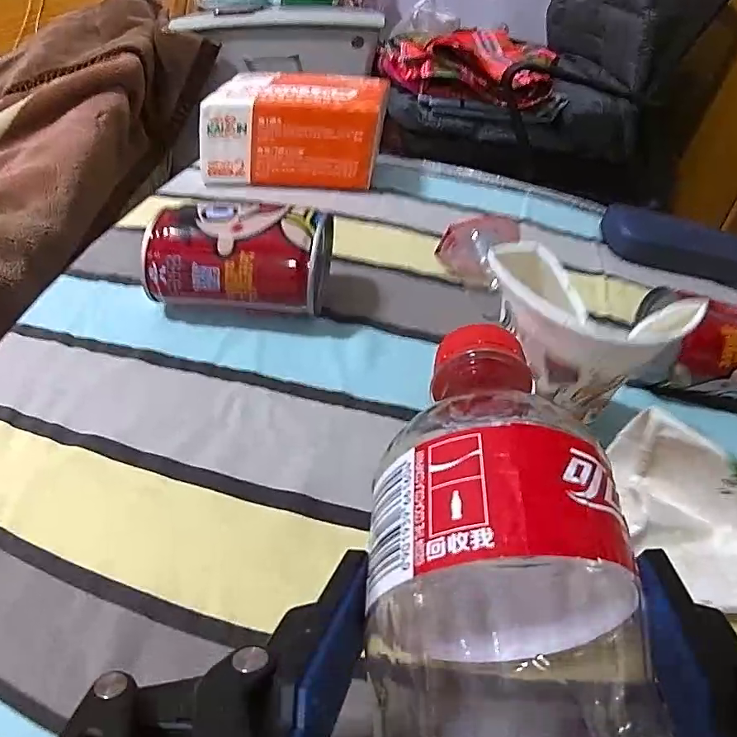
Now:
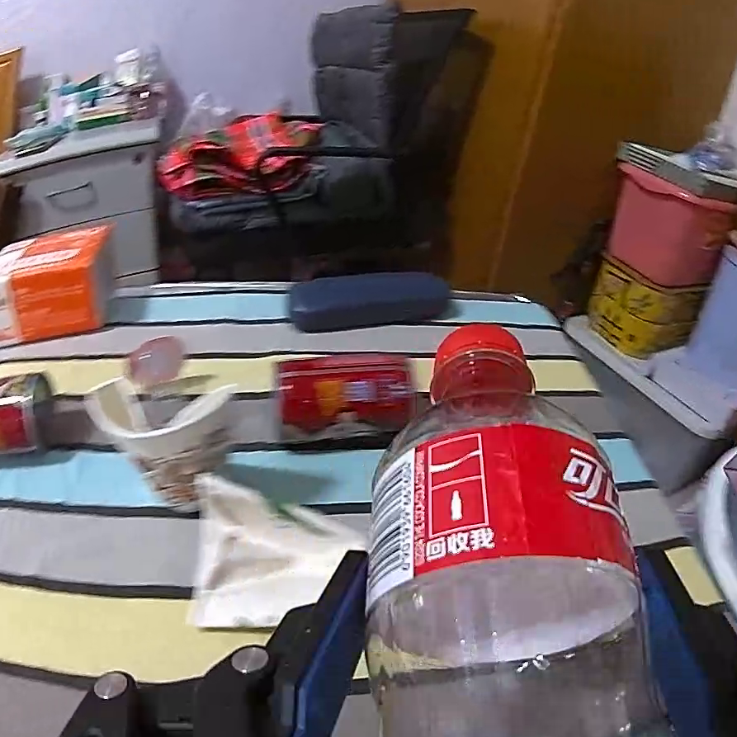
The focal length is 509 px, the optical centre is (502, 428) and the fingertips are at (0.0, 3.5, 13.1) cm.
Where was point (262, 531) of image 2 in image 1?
[690, 492]
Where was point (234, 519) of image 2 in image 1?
[647, 468]
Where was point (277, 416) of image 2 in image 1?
[675, 352]
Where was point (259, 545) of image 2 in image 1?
[674, 509]
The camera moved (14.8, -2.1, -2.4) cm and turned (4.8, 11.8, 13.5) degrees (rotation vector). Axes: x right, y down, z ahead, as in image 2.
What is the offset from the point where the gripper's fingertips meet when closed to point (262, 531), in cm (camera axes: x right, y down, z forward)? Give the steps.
Match in image 1: (690, 492)
Lens distortion: too large to triangulate
Depth ≈ 21.4 cm
Right of the camera ≈ -11.1 cm
Down from the camera ≈ 4.8 cm
From the fingertips = (right, down, depth) - fingertips = (-11.1, 4.8, 21.4) - (0.0, 3.5, 13.1) = (-11.1, 1.3, 8.3) cm
Between the fingers? no
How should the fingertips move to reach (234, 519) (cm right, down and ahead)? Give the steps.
Match in image 1: (647, 468)
Lens distortion: too large to triangulate
Depth ≈ 20.9 cm
Right of the camera ≈ -12.4 cm
Down from the camera ≈ 4.2 cm
From the fingertips = (right, down, depth) - fingertips = (-12.4, 4.2, 20.9) - (0.0, 3.5, 13.1) = (-12.4, 0.7, 7.8) cm
Between the fingers? no
